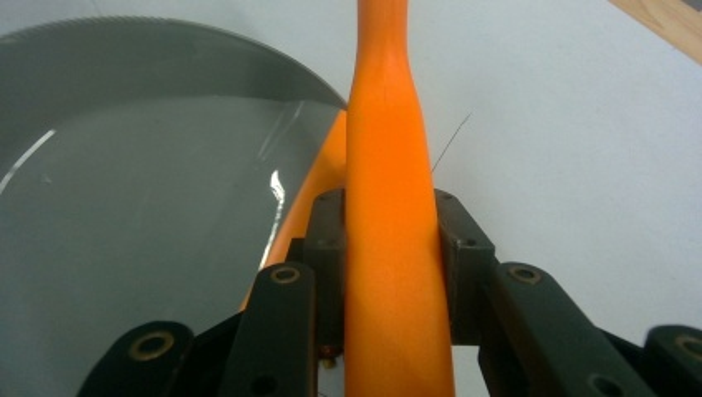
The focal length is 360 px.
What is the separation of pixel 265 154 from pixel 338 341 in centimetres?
11.1

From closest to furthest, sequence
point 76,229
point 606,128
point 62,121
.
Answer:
point 76,229
point 62,121
point 606,128

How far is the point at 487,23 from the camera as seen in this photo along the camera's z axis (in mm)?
226

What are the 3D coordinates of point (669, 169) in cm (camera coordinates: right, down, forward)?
(16.7, -1.5, 18.6)

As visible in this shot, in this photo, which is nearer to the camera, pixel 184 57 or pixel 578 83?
pixel 184 57

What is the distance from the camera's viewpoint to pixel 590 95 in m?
0.206

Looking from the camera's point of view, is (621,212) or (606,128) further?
(606,128)

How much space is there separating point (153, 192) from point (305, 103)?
84 millimetres

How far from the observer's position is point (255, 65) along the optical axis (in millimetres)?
184

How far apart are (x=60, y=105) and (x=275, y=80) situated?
0.334 feet

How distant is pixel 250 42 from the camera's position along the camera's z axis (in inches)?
7.16

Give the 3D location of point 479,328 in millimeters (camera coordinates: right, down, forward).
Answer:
(28, 28, 78)

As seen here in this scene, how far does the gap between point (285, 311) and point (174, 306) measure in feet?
0.320

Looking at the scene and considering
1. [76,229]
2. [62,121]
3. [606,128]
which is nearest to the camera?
[76,229]

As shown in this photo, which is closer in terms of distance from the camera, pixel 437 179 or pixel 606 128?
pixel 437 179

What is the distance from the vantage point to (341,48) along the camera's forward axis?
0.204m

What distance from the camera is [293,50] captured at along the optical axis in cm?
20.1

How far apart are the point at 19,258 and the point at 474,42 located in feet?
0.815

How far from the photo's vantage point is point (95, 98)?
174 millimetres

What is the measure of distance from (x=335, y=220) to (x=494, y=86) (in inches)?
6.16

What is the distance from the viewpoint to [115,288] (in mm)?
138

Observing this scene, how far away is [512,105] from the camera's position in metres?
0.197

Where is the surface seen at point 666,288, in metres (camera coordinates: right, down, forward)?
(0.139, 0.040, 0.157)
